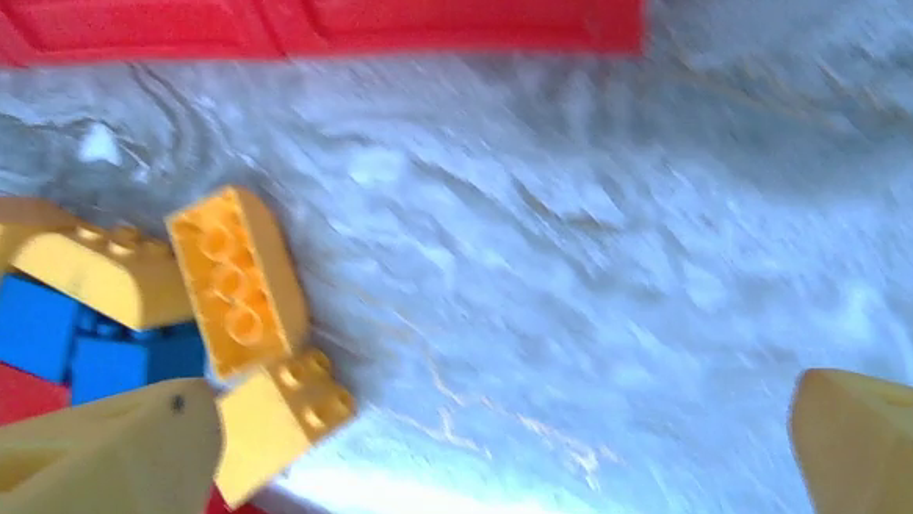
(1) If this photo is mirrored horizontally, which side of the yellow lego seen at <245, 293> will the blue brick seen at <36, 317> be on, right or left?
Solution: right
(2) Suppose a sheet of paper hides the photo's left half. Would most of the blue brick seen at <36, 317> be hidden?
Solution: yes
